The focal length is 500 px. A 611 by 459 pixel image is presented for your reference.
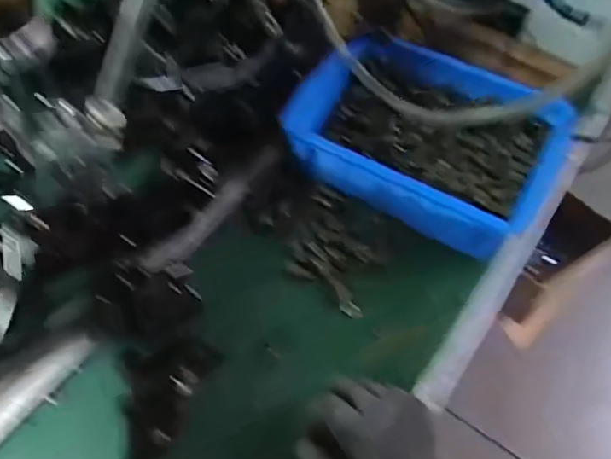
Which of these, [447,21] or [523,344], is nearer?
[447,21]

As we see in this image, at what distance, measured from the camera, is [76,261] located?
43.1 centimetres

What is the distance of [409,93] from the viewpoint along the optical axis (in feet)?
1.89

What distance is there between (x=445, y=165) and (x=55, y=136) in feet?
1.14

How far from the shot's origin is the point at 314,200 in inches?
20.19

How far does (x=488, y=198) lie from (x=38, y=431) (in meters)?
0.42

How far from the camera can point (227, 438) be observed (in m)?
0.37

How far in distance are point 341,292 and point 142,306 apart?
0.17 m

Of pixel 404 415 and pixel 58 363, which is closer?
pixel 404 415

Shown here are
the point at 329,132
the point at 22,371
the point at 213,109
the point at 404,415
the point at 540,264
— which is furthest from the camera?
the point at 540,264

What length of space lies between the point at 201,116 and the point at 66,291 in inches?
8.10

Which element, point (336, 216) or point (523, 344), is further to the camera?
point (523, 344)

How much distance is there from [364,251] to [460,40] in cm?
27.0

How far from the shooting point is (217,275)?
18.72 inches

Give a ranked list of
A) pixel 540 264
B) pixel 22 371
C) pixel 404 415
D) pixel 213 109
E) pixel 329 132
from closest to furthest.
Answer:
pixel 404 415 → pixel 22 371 → pixel 213 109 → pixel 329 132 → pixel 540 264

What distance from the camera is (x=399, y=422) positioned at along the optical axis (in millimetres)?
358

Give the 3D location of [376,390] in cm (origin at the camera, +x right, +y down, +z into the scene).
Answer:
(5.3, 12.0, 37.2)

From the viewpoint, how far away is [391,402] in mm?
366

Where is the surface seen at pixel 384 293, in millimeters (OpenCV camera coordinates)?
(73, 60, 464)

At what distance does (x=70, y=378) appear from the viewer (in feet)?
1.37

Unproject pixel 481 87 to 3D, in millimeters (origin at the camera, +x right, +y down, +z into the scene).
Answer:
(191, -154, 541)

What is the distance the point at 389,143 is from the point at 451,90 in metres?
0.11

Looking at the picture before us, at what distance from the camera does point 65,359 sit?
419mm
